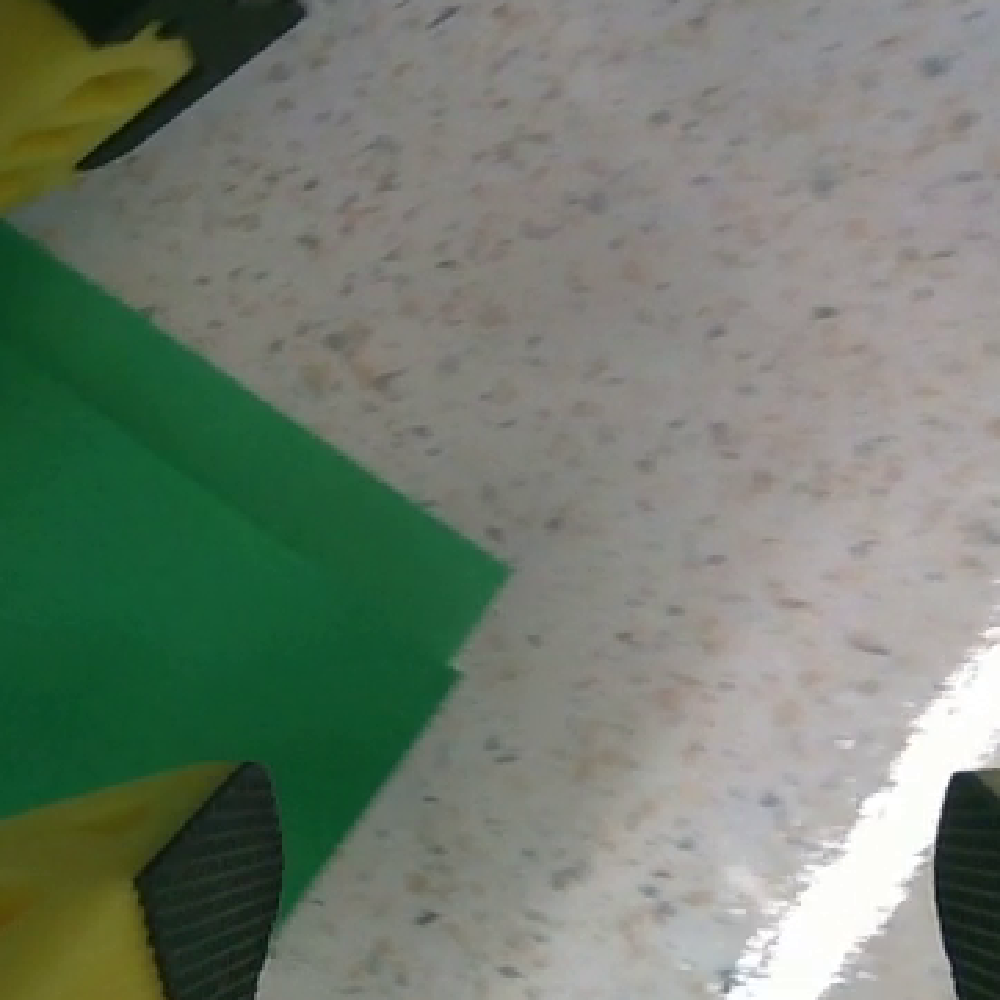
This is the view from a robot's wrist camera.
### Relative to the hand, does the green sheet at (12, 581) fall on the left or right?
left

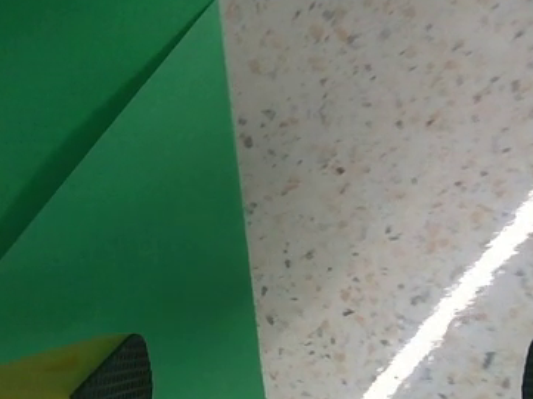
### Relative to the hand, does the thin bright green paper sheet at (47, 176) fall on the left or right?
left

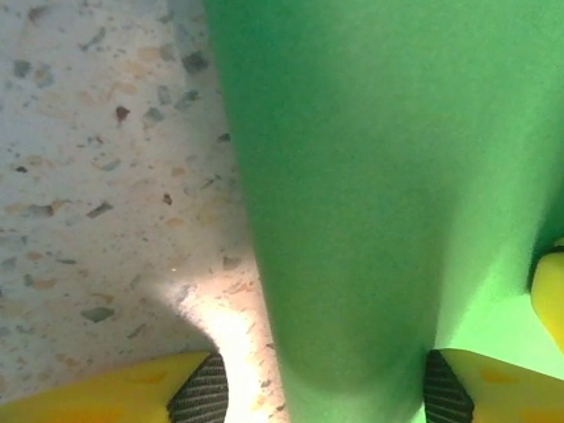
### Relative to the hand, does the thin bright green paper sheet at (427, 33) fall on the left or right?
right

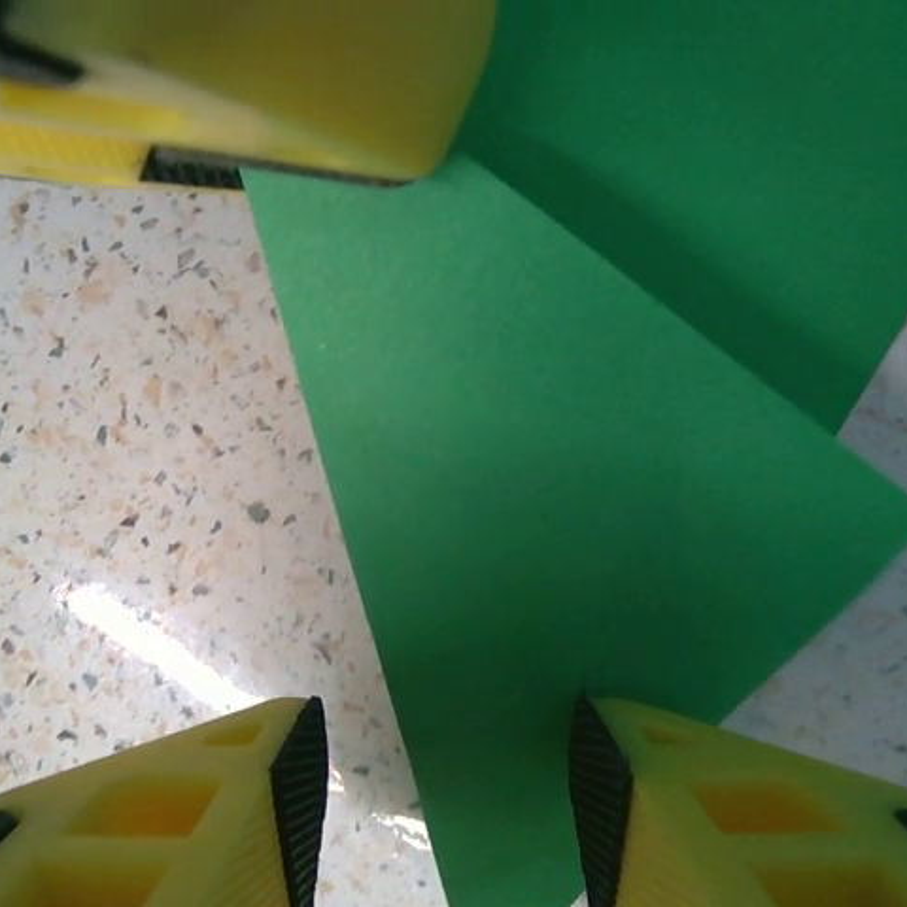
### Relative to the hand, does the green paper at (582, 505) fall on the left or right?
right

